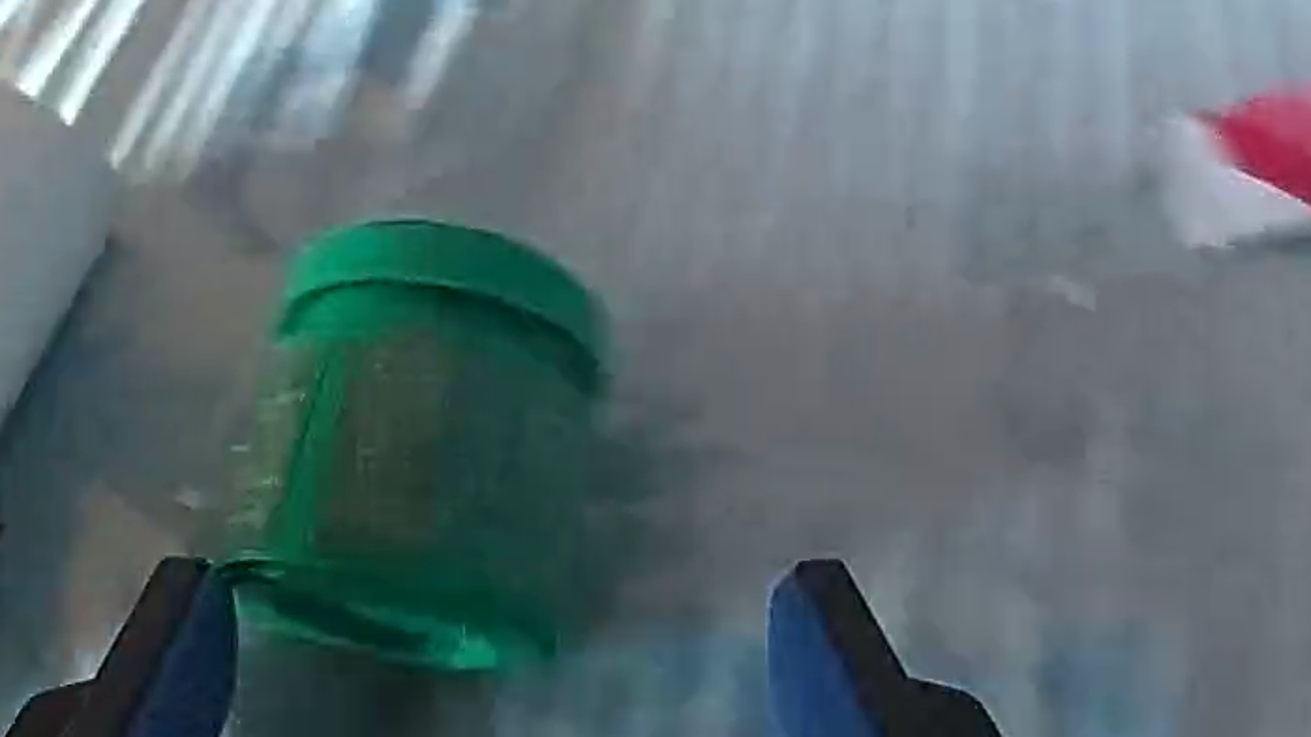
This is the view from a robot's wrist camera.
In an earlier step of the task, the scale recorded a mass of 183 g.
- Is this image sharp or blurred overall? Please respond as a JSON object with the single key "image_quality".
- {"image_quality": "blurred"}
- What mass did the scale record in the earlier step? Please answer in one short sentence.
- The scale recorded a mass of 183 g.
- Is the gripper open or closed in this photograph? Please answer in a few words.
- The gripper is open.
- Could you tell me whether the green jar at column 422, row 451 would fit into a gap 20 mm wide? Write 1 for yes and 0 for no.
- 0
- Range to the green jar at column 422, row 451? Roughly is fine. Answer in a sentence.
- By my estimate, the green jar at column 422, row 451 is 118 mm from the camera.
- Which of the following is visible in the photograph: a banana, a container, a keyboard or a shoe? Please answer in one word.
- Container
